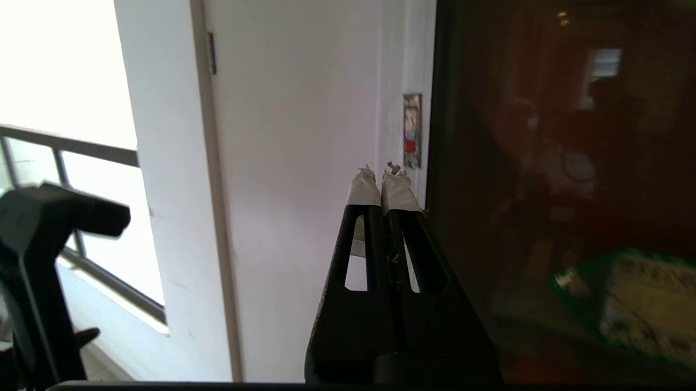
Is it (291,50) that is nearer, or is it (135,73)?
(291,50)

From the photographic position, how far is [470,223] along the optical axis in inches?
21.14

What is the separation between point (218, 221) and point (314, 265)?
359mm

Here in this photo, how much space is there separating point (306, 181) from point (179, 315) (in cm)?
84.7

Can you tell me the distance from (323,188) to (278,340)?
520 millimetres

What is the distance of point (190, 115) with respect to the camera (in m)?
0.982

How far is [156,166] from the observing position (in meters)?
1.146

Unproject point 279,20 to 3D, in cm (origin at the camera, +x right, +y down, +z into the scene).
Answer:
(-15.4, -38.9, 76.5)

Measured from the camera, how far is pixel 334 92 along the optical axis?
0.736 metres

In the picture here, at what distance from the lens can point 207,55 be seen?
36.54 inches

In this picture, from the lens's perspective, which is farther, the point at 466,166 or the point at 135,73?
the point at 135,73

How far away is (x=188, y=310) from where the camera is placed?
125.1 centimetres

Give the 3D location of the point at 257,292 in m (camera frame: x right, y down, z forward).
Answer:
(-0.274, 0.279, 1.041)

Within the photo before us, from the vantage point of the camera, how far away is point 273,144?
87.0 centimetres

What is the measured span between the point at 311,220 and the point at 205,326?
658mm

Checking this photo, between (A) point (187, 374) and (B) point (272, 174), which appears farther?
(A) point (187, 374)

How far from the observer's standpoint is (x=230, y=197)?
1.014 meters

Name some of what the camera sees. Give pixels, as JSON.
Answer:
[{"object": "door", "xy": [565, 163]}]
